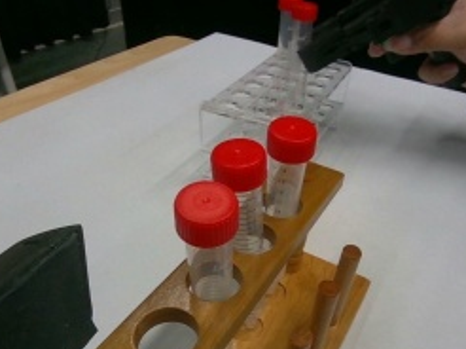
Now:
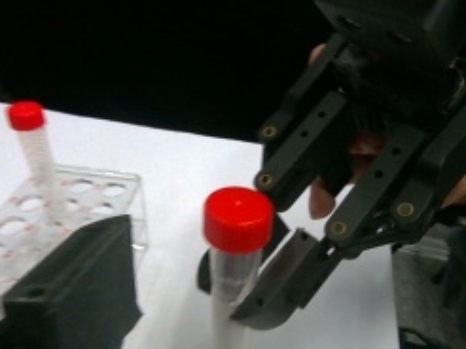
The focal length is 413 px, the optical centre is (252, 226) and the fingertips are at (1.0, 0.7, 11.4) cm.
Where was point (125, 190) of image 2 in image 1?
[333, 78]
